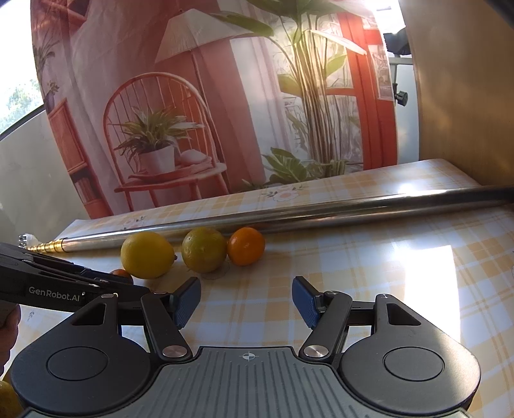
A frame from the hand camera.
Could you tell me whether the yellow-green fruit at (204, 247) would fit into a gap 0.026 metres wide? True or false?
false

